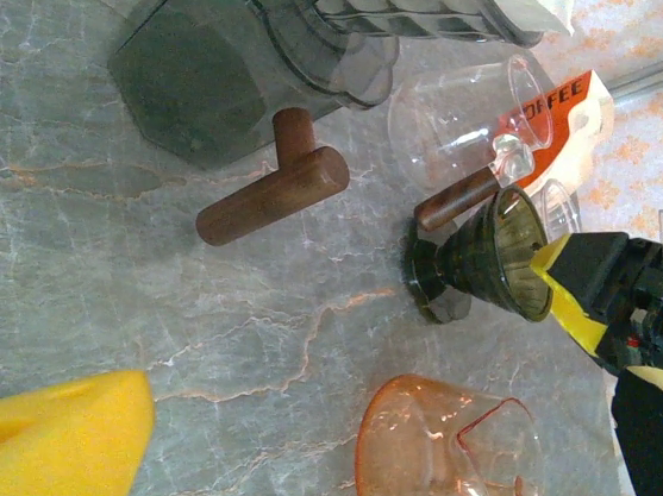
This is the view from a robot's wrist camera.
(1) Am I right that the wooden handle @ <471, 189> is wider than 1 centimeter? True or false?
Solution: True
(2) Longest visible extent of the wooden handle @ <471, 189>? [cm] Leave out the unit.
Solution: 6.1
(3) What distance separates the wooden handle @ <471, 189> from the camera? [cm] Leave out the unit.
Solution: 32.8
